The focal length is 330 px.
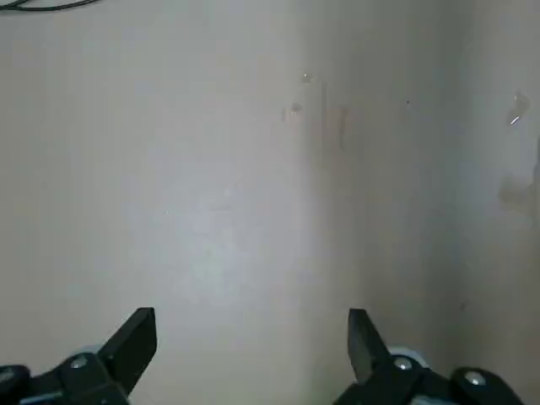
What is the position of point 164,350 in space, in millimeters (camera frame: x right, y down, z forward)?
(-201, 271, 615)

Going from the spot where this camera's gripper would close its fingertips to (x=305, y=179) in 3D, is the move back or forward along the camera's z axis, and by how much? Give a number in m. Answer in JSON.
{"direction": "forward", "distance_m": 0.411}

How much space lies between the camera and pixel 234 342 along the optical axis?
610 mm

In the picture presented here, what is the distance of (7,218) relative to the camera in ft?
1.913

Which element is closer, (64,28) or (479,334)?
(64,28)

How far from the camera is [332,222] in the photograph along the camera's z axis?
576mm

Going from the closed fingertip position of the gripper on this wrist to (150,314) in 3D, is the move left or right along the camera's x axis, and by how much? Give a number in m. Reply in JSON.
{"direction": "left", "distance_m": 0.047}

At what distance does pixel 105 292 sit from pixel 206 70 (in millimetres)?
438

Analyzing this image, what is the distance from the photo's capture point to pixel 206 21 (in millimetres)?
529

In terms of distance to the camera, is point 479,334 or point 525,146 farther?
point 479,334

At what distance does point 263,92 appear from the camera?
54.6cm

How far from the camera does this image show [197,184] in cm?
57.0

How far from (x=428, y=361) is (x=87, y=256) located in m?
0.661

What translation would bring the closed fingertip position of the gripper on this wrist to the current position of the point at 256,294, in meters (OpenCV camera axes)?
(-0.018, 0.109, 0.440)

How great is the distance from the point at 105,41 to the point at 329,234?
1.627ft

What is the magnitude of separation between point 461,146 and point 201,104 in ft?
1.469

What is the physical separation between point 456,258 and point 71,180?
2.283ft

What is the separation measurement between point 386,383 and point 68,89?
25.27 inches

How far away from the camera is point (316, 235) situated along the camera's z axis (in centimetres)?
58.0

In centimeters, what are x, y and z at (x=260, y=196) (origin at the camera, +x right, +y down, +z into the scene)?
(-1.9, -1.9, 57.2)

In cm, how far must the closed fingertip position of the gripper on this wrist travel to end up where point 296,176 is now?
42.6

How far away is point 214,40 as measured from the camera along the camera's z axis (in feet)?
1.749

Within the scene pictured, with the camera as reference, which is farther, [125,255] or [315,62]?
[125,255]

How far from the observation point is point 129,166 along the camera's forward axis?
567mm

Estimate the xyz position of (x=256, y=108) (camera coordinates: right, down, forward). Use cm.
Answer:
(-2.6, -16.6, 55.0)
